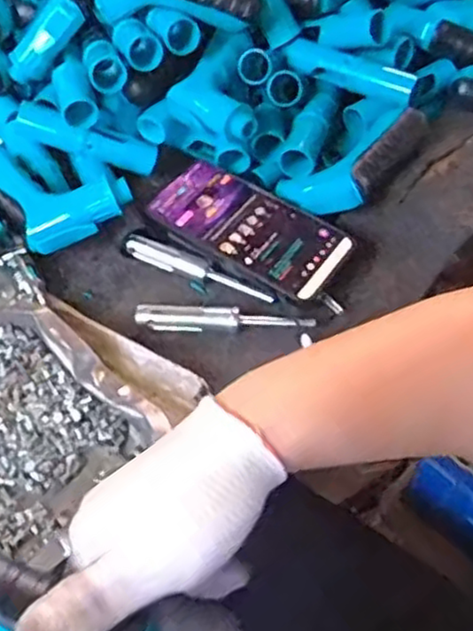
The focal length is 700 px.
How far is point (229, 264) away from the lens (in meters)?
0.537

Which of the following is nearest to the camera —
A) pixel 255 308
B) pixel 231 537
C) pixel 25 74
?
pixel 231 537

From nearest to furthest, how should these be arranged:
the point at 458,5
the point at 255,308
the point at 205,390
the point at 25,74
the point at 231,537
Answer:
1. the point at 231,537
2. the point at 205,390
3. the point at 255,308
4. the point at 25,74
5. the point at 458,5

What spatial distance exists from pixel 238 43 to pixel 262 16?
3.9cm

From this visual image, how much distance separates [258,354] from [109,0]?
33.4 cm

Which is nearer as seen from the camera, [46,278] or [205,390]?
[205,390]

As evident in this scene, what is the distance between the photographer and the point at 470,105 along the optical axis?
633 millimetres

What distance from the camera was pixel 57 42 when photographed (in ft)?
1.931

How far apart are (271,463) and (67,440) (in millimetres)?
200

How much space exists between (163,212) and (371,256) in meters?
0.174

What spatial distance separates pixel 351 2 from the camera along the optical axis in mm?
648

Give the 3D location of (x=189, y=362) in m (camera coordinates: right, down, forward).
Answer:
(-0.035, 0.034, 0.517)

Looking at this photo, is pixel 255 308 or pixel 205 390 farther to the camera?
pixel 255 308

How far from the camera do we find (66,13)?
0.577 meters

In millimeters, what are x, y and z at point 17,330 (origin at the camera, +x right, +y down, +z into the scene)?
(-157, 10, 502)

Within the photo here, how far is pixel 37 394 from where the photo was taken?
0.465 meters

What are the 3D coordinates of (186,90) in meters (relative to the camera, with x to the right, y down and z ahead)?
(-0.043, -0.194, 0.588)

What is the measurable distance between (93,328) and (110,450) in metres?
0.100

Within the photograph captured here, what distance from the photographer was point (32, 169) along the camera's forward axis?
1.915 ft

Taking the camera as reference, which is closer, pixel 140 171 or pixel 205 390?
pixel 205 390

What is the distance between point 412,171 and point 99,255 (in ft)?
0.881

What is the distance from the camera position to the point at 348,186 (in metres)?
0.542

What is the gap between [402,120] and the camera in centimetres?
57.4
